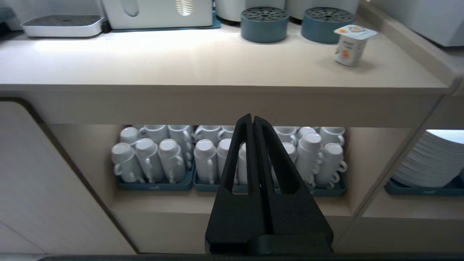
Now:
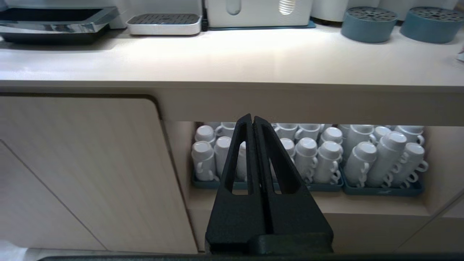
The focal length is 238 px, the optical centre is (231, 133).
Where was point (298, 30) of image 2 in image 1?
[200, 31]
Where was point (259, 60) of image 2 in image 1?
[136, 62]
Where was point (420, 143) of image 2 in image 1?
[341, 143]
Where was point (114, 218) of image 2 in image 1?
[39, 221]
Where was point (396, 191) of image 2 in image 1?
[320, 191]
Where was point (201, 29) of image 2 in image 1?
[102, 31]
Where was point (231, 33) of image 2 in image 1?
[131, 34]
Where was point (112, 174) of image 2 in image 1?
[15, 177]
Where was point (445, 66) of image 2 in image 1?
[317, 67]
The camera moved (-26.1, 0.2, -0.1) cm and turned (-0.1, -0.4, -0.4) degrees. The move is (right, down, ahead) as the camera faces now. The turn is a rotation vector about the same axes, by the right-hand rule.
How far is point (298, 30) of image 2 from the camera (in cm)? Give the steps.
Match in image 1: (200, 31)
Lens distortion: small
Corrected for the turn = (200, 31) rotated by (0.1, 0.4, 0.4) degrees = (202, 30)
Parallax in x = 202 − 298 = -96 px
Pixels from centre = 202 − 231 = -29 px
Depth = (focal length × move right − pixels from centre × move ahead) ÷ parallax = (238 × (-26.1) − (-29) × (-0.1)) ÷ (-96) = (-6211.8 − 2.9) ÷ (-96) = -6214.7 ÷ (-96) = 64.7 cm
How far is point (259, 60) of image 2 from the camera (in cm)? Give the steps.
Match in image 1: (136, 62)
Lens distortion: small
Corrected for the turn = (136, 62) rotated by (0.1, 0.4, 0.4) degrees = (138, 61)
Parallax in x = 138 − 259 = -121 px
Pixels from centre = 138 − 231 = -93 px
Depth = (focal length × move right − pixels from centre × move ahead) ÷ parallax = (238 × (-26.1) − (-93) × (-0.1)) ÷ (-121) = (-6211.8 − 9.3) ÷ (-121) = -6221.1 ÷ (-121) = 51.4 cm
